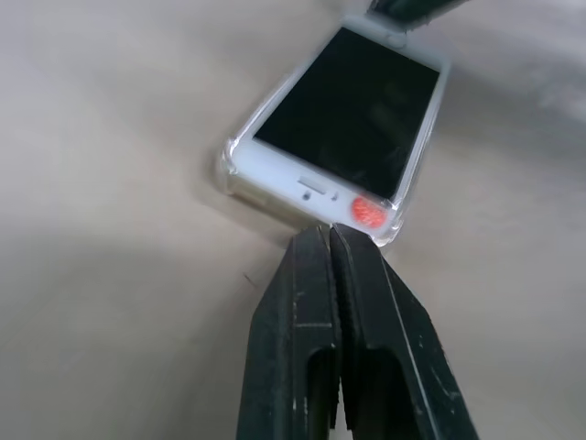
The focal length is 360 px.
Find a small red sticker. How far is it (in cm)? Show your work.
Pixel: (369, 214)
Edge pixels: (352, 205), (384, 221)
Size in pixels = sqrt((384 - 352)^2 + (221 - 205)^2) = 36 px
Actual size: about 1.1 cm
Distance from the camera = focal length * actual size / size in pixels = 360 * 1.1 / 36 = 11.0 cm
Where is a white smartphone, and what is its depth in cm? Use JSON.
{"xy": [309, 167], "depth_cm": 11.9}
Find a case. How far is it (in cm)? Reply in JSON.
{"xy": [399, 16], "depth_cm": 16.8}
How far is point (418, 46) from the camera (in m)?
0.176
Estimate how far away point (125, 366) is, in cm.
7.7
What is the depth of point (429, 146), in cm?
14.4
